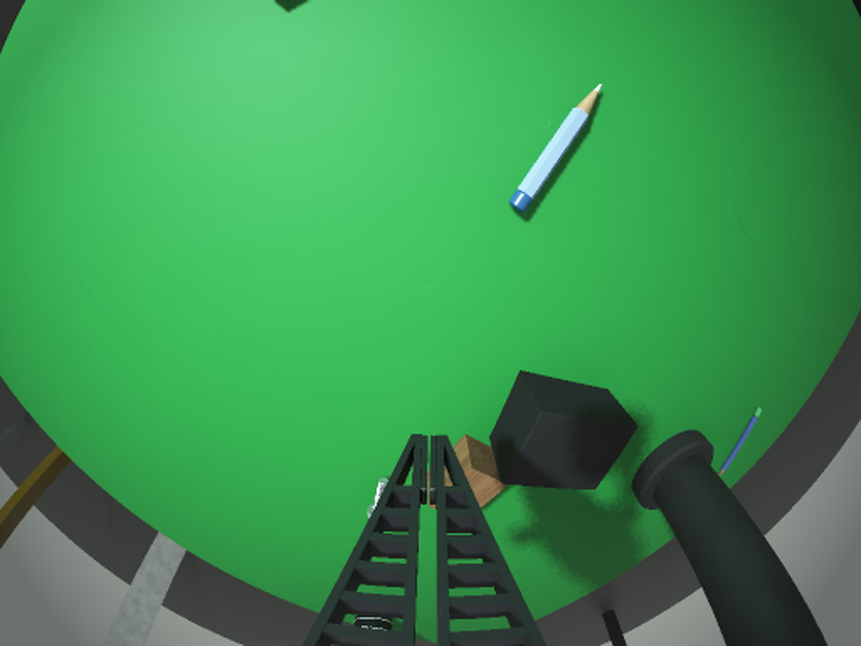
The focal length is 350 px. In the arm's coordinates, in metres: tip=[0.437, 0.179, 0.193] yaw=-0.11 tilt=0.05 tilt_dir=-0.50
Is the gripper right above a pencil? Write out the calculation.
Pencil: pixel (554, 153)
Going straight down, the gripper lands at: (424, 332)
Offset right in the picture ≈ 0.066 m
Offset up in the picture ≈ 0.104 m
Picture right, in the arm's axes = (cos(yaw), sin(yaw)) = (cos(-0.11), sin(-0.11)) = (0.994, -0.110)
Picture up, in the arm's axes = (-sin(yaw), cos(yaw)) = (0.110, 0.994)
Move = offset right × picture right + offset up × picture up = 0.066 × (0.994, -0.110) + 0.104 × (0.110, 0.994) = (0.077, 0.096) m
Goal = tip + move = (0.437, 0.179) + (0.077, 0.096) = (0.514, 0.275) m
Length of the move = √(0.077² + 0.096²) = 0.123 m
Lined up (within 0.02 m)? 0.123 ≥ 0.02, so no
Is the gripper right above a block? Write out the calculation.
Block: pixel (476, 468)
Going straight down, the gripper lands at: (424, 332)
Offset right in the picture ≈ 0.033 m
Offset up in the picture ≈ -0.079 m
Picture right, in the arm's axes = (cos(yaw), sin(yaw)) = (cos(-0.11), sin(-0.11)) = (0.994, -0.110)
Picture up, in the arm's axes = (-sin(yaw), cos(yaw)) = (0.110, 0.994)
Move = offset right × picture right + offset up × picture up = 0.033 × (0.994, -0.110) + (-0.079) × (0.110, 0.994) = (0.024, -0.082) m
Goal = tip + move = (0.437, 0.179) + (0.024, -0.082) = (0.461, 0.097) m
Length of the move = √(0.024² + (-0.082)²) = 0.085 m
Lined up (within 0.02 m)? 0.085 ≥ 0.02, so no
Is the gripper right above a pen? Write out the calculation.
Pen: pixel (740, 439)
Going straight down, the gripper lands at: (424, 332)
Offset right in the picture ≈ 0.345 m
Offset up in the picture ≈ -0.131 m
Picture right, in the arm's axes = (cos(yaw), sin(yaw)) = (cos(-0.11), sin(-0.11)) = (0.994, -0.110)
Picture up, in the arm's axes = (-sin(yaw), cos(yaw)) = (0.110, 0.994)
Move = offset right × picture right + offset up × picture up = 0.345 × (0.994, -0.110) + (-0.131) × (0.110, 0.994) = (0.329, -0.168) m
Goal = tip + move = (0.437, 0.179) + (0.329, -0.168) = (0.766, 0.011) m
Length of the move = √(0.329² + (-0.168)²) = 0.369 m
Lined up (within 0.02 m)? 0.369 ≥ 0.02, so no
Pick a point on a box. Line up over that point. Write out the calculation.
Box: pixel (559, 433)
Going straight down, the gripper lands at: (424, 332)
Offset right in the picture ≈ 0.075 m
Offset up in the picture ≈ -0.041 m
Picture right, in the arm's axes = (cos(yaw), sin(yaw)) = (cos(-0.11), sin(-0.11)) = (0.994, -0.110)
Picture up, in the arm's axes = (-sin(yaw), cos(yaw)) = (0.110, 0.994)
Move = offset right × picture right + offset up × picture up = 0.075 × (0.994, -0.110) + (-0.041) × (0.110, 0.994) = (0.070, -0.049) m
Goal = tip + move = (0.437, 0.179) + (0.070, -0.049) = (0.507, 0.130) m
Length of the move = √(0.070² + (-0.049)²) = 0.085 m
Lined up to begin with (within 0.02 m)? 0.085 ≥ 0.02, so no
